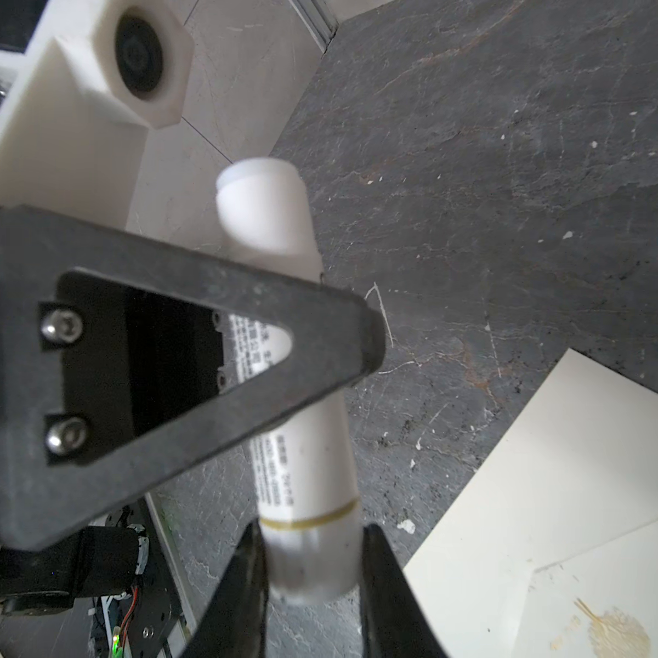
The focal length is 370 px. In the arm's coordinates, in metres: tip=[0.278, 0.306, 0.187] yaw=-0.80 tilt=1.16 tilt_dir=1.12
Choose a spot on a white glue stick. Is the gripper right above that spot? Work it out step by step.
White glue stick: pixel (301, 455)
Going straight down, the gripper lands at: (503, 560)
Offset right in the picture ≈ 0.014 m (measured parallel to the ground, though from here the point appears left of the landing spot)
Offset up in the picture ≈ 0.013 m
Picture right, in the arm's axes = (cos(yaw), sin(yaw)) = (cos(-0.80), sin(-0.80)) = (0.697, -0.717)
Picture up, in the arm's axes = (-sin(yaw), cos(yaw)) = (0.717, 0.697)
Move = offset right × picture right + offset up × picture up = 0.014 × (0.697, -0.717) + 0.013 × (0.717, 0.697) = (0.019, -0.001) m
Goal = tip + move = (0.278, 0.306) + (0.019, -0.001) = (0.297, 0.305) m
Distance to move = √(0.019² + (-0.001)²) = 0.019 m
Lined up (within 0.02 m)? 0.019 < 0.02, so yes
